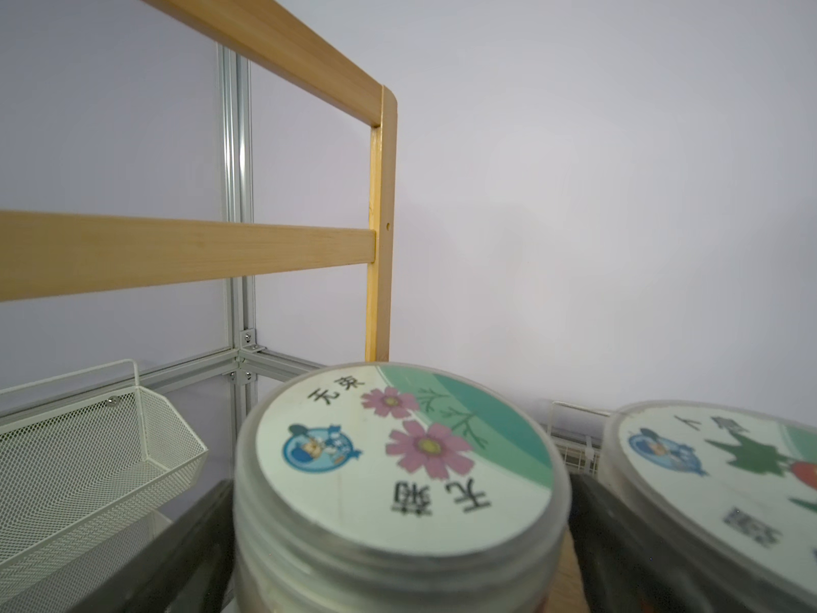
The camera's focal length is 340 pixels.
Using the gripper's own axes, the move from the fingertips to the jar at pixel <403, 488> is 0.0 centimeters to the left, 2.2 centimeters up and 1.4 centimeters back.
